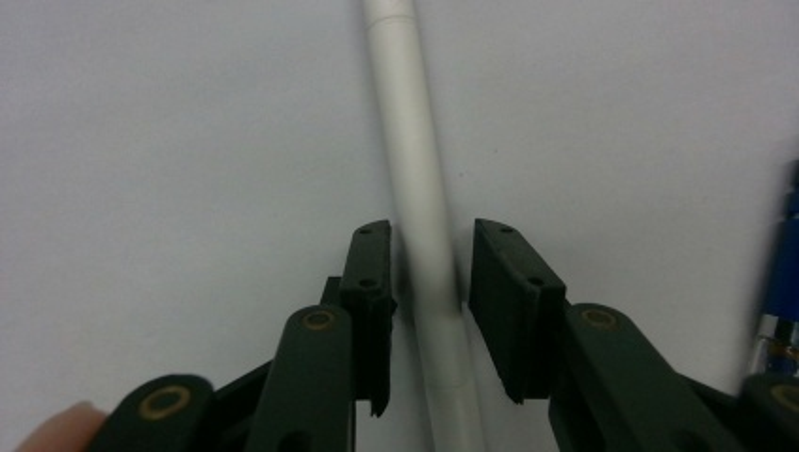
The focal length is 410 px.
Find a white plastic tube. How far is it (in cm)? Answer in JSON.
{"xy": [398, 64], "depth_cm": 10.8}
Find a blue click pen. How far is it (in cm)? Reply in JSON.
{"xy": [775, 360], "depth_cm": 10.2}
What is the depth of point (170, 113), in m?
0.11
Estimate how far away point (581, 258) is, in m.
0.11
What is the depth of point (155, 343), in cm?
11.6
